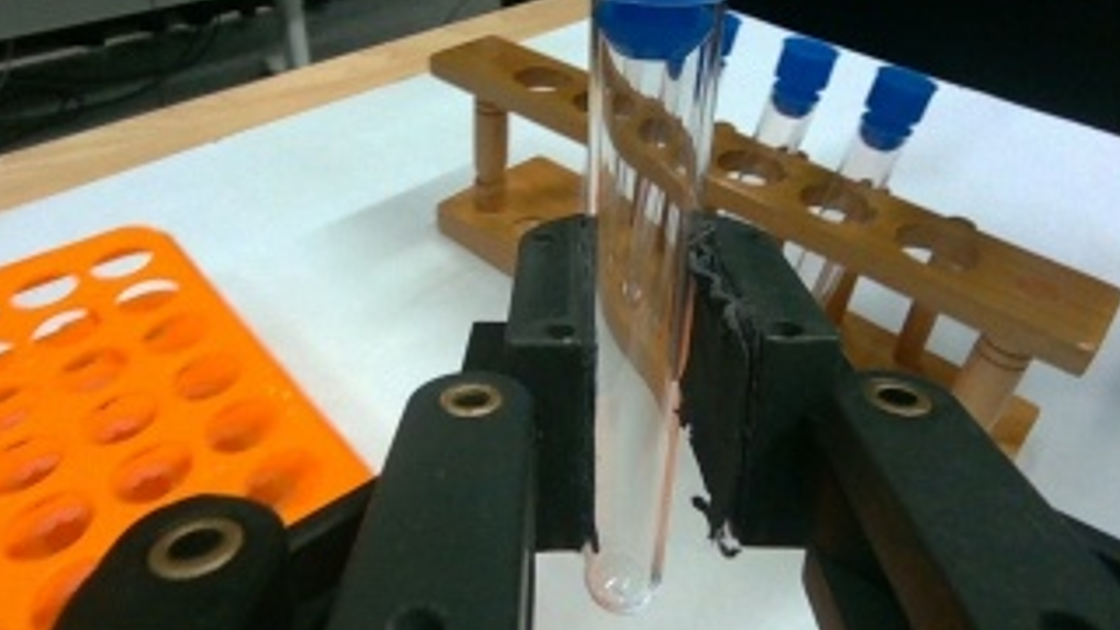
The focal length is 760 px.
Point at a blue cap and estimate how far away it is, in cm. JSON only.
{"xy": [897, 96], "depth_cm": 20.3}
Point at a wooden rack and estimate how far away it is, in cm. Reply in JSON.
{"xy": [1037, 309], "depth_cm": 19.1}
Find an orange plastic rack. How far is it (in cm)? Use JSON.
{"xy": [57, 393], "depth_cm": 20.0}
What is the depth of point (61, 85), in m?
1.81
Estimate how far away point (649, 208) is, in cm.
8.0
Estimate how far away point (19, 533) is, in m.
0.17
